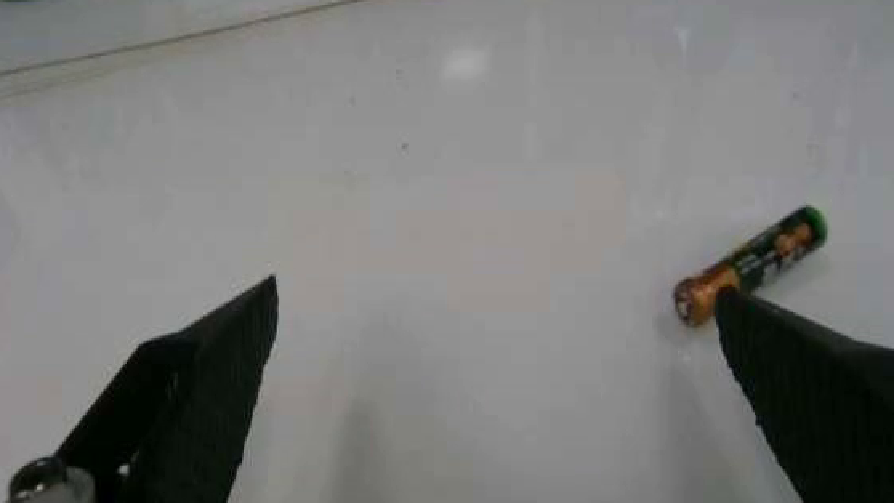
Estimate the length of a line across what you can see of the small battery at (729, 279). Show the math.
True size ≈ 4.2 cm
Edge pixels: (676, 312), (823, 221)
Size in the image = √((823 - 676)² + (312 - 221)²) = 173 px
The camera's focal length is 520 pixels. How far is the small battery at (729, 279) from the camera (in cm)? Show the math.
Depth = focal length × true size / size in the image = 520 × 4.2 / 173 = 12.6 cm
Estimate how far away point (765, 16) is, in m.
0.209
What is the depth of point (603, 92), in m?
0.198
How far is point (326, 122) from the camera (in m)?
0.222
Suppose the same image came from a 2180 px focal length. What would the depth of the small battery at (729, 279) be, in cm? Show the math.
Depth = focal length × true size / size in the image = 2180 × 4.2 / 173 = 52.9 cm
